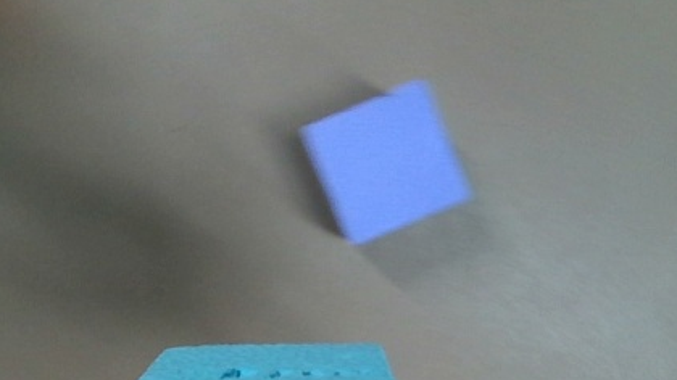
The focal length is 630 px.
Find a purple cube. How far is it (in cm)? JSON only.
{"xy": [382, 163], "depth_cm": 28.7}
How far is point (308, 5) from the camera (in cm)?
34.2
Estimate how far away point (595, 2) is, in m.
0.335
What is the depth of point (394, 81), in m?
0.343
